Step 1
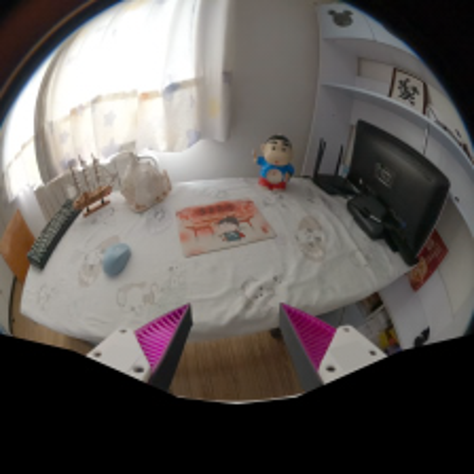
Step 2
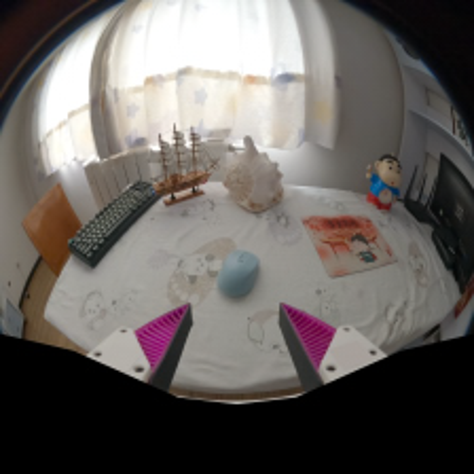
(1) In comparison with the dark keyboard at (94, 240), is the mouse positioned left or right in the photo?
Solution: right
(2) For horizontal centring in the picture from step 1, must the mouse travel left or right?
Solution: right
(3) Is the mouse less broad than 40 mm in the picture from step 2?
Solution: no
